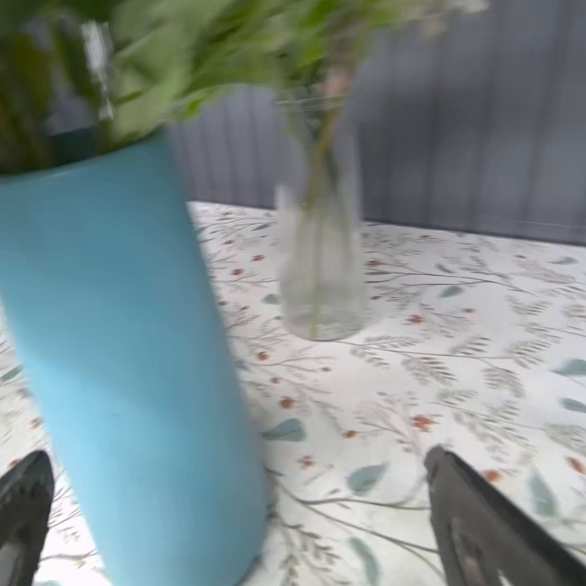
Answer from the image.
How far is the blue vase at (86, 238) from me, looking through this camera? I need it in centimeters. No need to be exact.
Answer: 12 centimeters
How much left-right adjustment before the fingers are lined up with the blue vase? I need it in centimeters. No need to be exact.
Answer: left: 5 centimeters
in my own camera frame should I move up or down so I'm pointing straight at the blue vase
Answer: up
